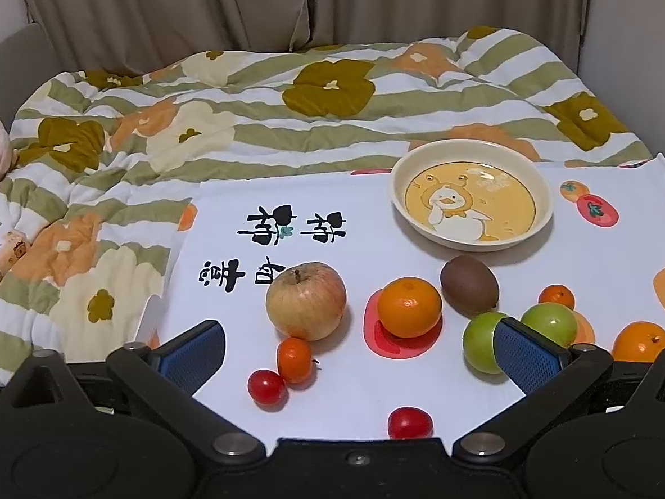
Of the two objects, the cherry tomato at pixel column 266, row 387 and the orange at pixel column 410, row 303, the one with the shorter real length is the cherry tomato.
Which way the cherry tomato at pixel column 266, row 387 moves to reach the orange at pixel column 410, row 303, left or right in the image: right.
In image terms, the vertical direction the orange at pixel column 410, row 303 must move to reach the cherry tomato at pixel column 266, row 387 is down.
